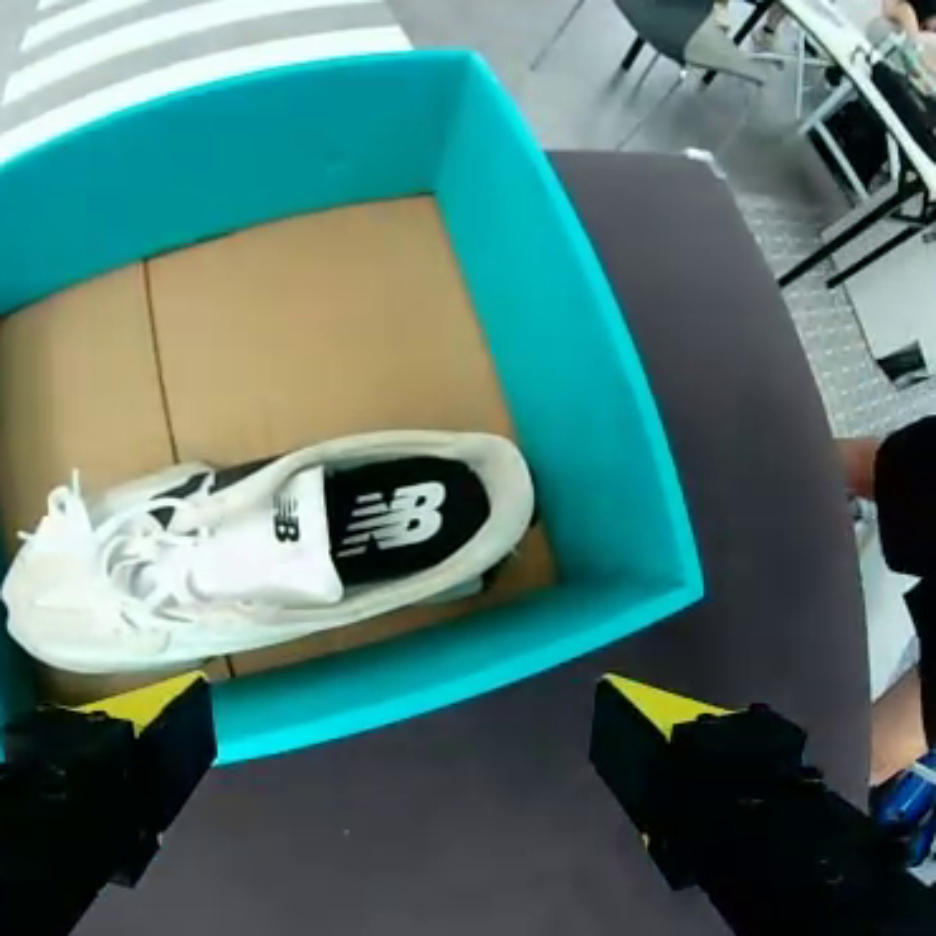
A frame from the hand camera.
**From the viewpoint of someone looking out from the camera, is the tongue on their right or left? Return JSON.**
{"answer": "left"}

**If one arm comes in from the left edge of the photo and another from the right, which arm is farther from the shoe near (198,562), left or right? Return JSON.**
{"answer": "right"}

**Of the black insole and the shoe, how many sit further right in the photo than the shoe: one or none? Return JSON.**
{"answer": "one"}

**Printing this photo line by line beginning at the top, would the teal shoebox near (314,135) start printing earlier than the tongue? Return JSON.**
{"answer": "yes"}

